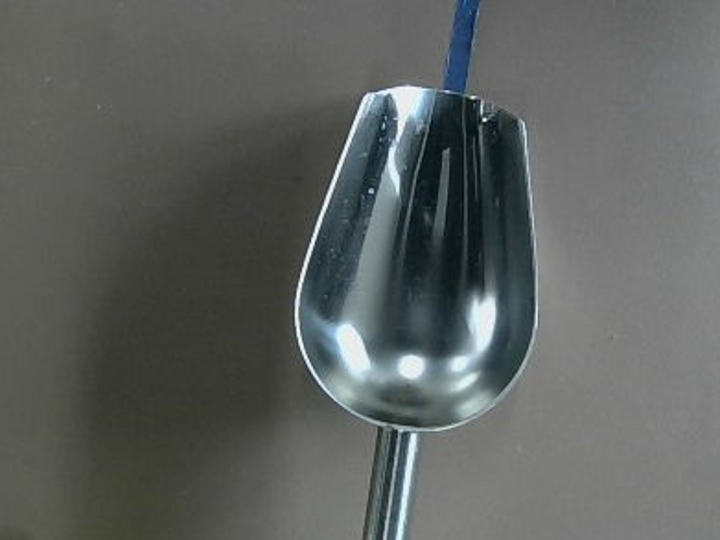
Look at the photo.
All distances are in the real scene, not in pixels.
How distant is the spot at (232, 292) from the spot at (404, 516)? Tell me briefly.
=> About 12.8 centimeters.
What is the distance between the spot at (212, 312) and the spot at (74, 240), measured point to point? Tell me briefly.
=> 7.1 centimeters
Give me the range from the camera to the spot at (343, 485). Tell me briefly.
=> Looks like 39.1 centimeters.
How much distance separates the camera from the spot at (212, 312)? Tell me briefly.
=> 39.4 centimeters from the camera.
